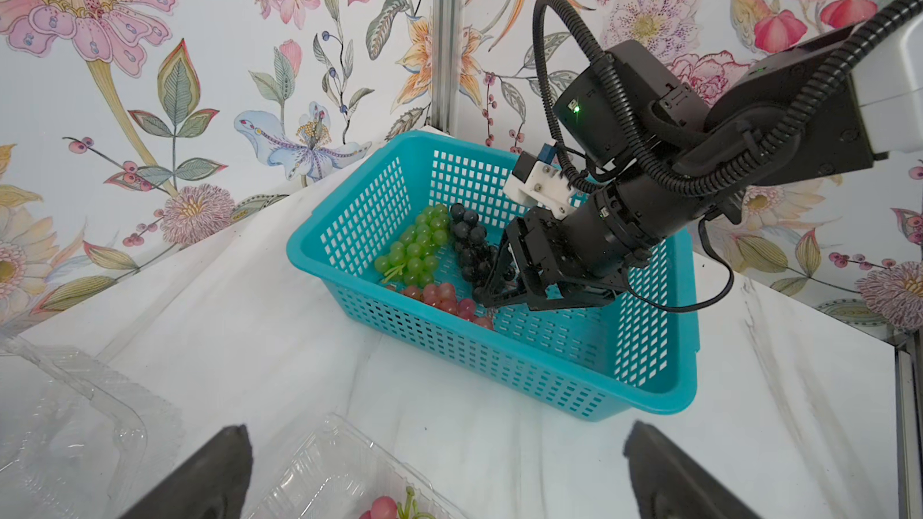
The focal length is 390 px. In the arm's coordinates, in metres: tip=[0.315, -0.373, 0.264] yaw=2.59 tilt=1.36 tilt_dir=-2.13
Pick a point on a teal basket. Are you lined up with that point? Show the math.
Teal basket: at (578, 373)
Going straight down, the gripper lands: below the picture
Offset right in the picture ~ 0.103 m
Offset up in the picture ~ 0.111 m
Picture right, in the arm's axes = (cos(yaw), sin(yaw)) = (cos(2.59), sin(2.59)) = (-0.852, 0.524)
Picture up, in the arm's axes = (-sin(yaw), cos(yaw)) = (-0.524, -0.852)
Move = offset right * picture right + offset up * picture up = 0.103 * (-0.852, 0.524) + 0.111 * (-0.524, -0.852) = (-0.146, -0.041) m
New position = tip + move = (0.315, -0.373) + (-0.146, -0.041) = (0.169, -0.414) m
Distance to move = sqrt((-0.146)**2 + (-0.041)**2) = 0.152 m
Lined up (within 0.02 m)? 0.152 >= 0.02, so no
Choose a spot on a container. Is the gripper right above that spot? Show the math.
Container: at (339, 472)
Going straight down, the gripper lands: below the picture
Offset right in the picture ~ -0.074 m
Offset up in the picture ~ 0.090 m
Picture right, in the arm's axes = (cos(yaw), sin(yaw)) = (cos(2.59), sin(2.59)) = (-0.852, 0.524)
Picture up, in the arm's axes = (-sin(yaw), cos(yaw)) = (-0.524, -0.852)
Move = offset right * picture right + offset up * picture up = -0.074 * (-0.852, 0.524) + 0.090 * (-0.524, -0.852) = (0.016, -0.115) m
New position = tip + move = (0.315, -0.373) + (0.016, -0.115) = (0.331, -0.488) m
Distance to move = sqrt(0.016**2 + (-0.115)**2) = 0.116 m
Lined up (within 0.02 m)? 0.116 >= 0.02, so no
